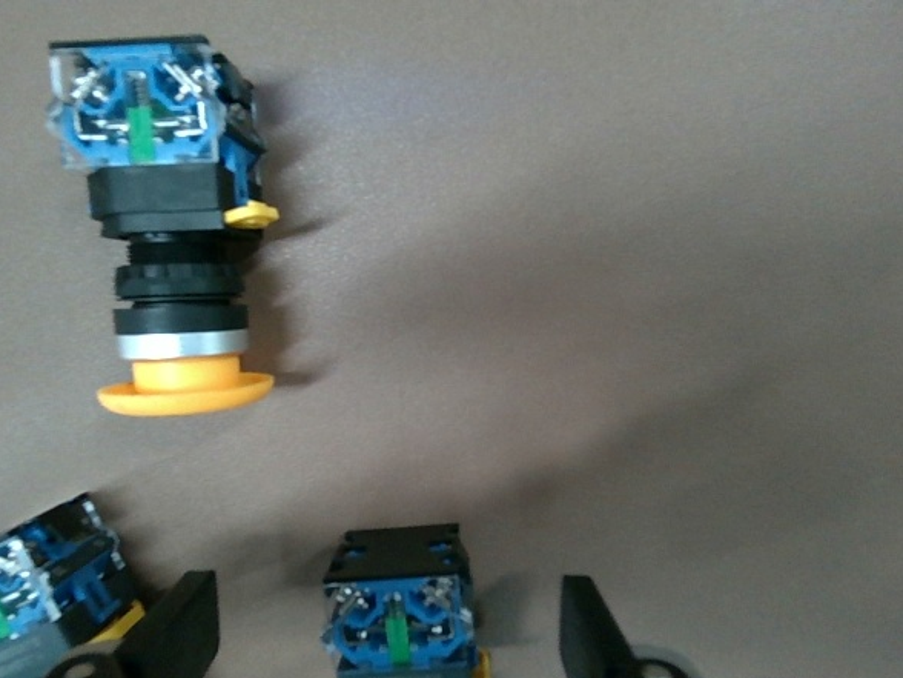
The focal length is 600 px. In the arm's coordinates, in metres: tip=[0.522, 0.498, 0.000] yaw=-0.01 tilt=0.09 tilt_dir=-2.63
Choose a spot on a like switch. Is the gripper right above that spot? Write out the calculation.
Like switch: pixel (398, 638)
Spot straight below the gripper: (394, 587)
Gap right in the picture ~ 0.004 m
Gap up in the picture ~ -0.001 m
Picture right, in the arm's axes = (cos(yaw), sin(yaw)) = (cos(-0.01), sin(-0.01)) = (1.000, -0.010)
Picture up, in the arm's axes = (-sin(yaw), cos(yaw)) = (0.010, 1.000)
Move = gap right * picture right + gap up * picture up = 0.004 * (1.000, -0.010) + (-0.001) * (0.010, 1.000) = (0.004, -0.001) m
New position = tip + move = (0.522, 0.498) + (0.004, -0.001) = (0.526, 0.497) m
Distance to move = sqrt(0.004**2 + (-0.001)**2) = 0.004 m
Lined up (within 0.02 m)? 0.004 < 0.02, so yes
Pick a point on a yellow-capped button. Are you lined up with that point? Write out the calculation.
Yellow-capped button: pixel (162, 229)
Spot straight below the gripper: (394, 587)
Gap right in the picture ~ -0.043 m
Gap up in the picture ~ 0.096 m
Picture right, in the arm's axes = (cos(yaw), sin(yaw)) = (cos(-0.01), sin(-0.01)) = (1.000, -0.010)
Picture up, in the arm's axes = (-sin(yaw), cos(yaw)) = (0.010, 1.000)
Move = gap right * picture right + gap up * picture up = -0.043 * (1.000, -0.010) + 0.096 * (0.010, 1.000) = (-0.042, 0.096) m
New position = tip + move = (0.522, 0.498) + (-0.042, 0.096) = (0.480, 0.594) m
Distance to move = sqrt((-0.042)**2 + 0.096**2) = 0.105 m
Lined up (within 0.02 m)? 0.105 >= 0.02, so no
